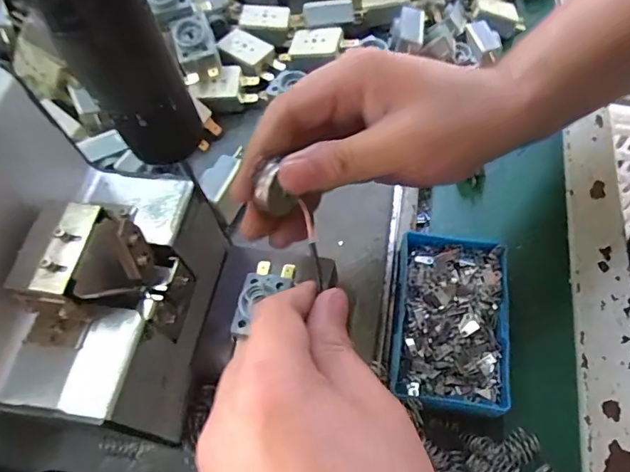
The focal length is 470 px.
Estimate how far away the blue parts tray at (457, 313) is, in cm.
30.6
